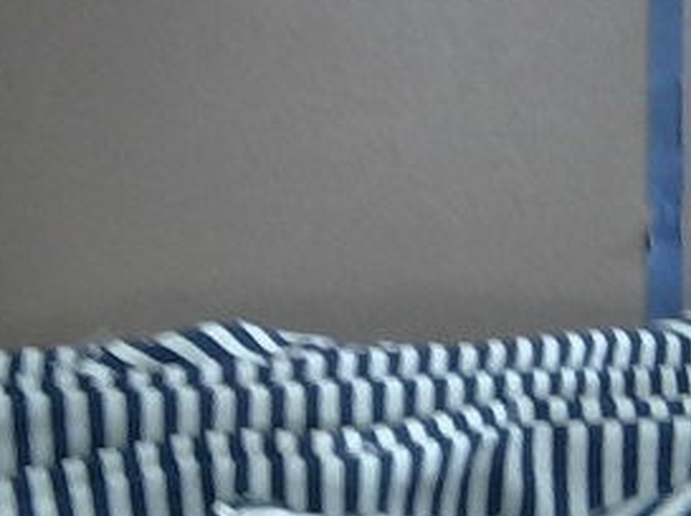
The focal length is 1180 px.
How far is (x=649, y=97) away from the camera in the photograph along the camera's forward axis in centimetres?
27.6

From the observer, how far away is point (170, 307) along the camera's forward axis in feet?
0.75

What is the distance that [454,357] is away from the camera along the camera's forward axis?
0.799 ft

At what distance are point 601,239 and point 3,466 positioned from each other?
13.7cm

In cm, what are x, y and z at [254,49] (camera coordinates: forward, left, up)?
(24.7, 1.9, 4.3)

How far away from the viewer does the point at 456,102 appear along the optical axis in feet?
0.85

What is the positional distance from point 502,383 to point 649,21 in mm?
97

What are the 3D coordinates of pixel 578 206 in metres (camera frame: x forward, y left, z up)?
(0.264, -0.051, 0.011)

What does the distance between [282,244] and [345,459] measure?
0.05 metres

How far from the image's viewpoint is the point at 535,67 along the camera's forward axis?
268 millimetres

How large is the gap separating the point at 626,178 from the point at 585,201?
12 mm

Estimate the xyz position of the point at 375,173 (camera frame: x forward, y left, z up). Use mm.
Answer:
(250, -6, 18)

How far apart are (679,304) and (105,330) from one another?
0.419ft

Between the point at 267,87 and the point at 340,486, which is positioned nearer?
the point at 340,486

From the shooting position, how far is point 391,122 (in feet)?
0.83

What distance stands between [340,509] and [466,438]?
0.03 metres

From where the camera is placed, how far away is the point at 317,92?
0.25m

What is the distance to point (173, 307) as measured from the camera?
23.0cm

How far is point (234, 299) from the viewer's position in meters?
0.23
